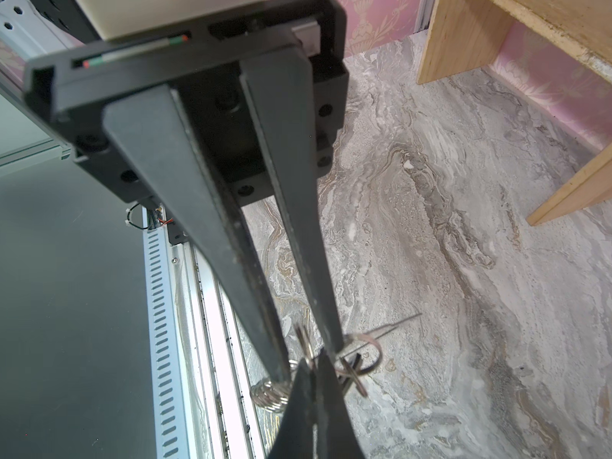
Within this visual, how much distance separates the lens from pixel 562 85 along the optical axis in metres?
0.498

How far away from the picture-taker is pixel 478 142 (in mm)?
506

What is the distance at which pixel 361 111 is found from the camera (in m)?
0.586

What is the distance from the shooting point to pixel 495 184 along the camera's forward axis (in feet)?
1.503

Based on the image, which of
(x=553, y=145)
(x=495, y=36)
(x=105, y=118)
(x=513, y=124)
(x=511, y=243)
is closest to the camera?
(x=105, y=118)

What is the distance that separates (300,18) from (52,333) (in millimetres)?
575

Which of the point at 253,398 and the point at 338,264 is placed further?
the point at 338,264

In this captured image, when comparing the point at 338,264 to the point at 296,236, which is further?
the point at 338,264

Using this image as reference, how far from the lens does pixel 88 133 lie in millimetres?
76

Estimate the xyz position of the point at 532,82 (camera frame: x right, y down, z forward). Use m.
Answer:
(0.505, -0.306, 0.549)

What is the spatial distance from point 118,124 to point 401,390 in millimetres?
390

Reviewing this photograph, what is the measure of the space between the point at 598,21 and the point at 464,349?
1.371ft

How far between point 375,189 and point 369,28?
525 millimetres

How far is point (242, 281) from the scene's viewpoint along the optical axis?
70 millimetres

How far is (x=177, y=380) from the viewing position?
0.377m

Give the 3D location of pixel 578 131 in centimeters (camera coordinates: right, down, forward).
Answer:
(54.3, -18.4, 49.0)

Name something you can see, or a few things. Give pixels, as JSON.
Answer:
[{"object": "split rings", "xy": [269, 393]}]

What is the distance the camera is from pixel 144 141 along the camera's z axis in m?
0.069
